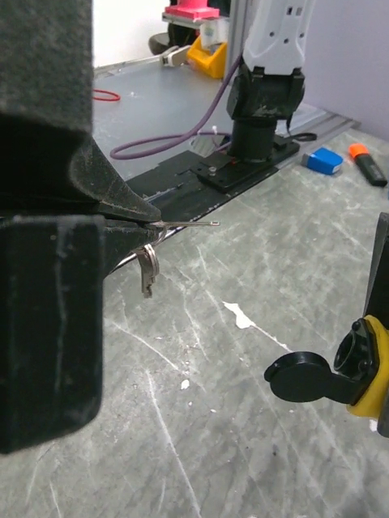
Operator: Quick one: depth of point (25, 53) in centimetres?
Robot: The camera is 2.9 cm from point (25, 53).
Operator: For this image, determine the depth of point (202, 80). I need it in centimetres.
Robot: Close to 80.8 cm.
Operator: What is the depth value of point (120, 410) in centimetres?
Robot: I'd say 26.0 cm.
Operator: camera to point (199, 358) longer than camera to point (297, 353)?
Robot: yes
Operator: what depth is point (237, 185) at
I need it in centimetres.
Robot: Looks like 48.1 cm.
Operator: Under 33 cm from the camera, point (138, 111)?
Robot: no
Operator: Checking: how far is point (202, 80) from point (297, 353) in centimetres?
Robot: roughly 82.0 cm
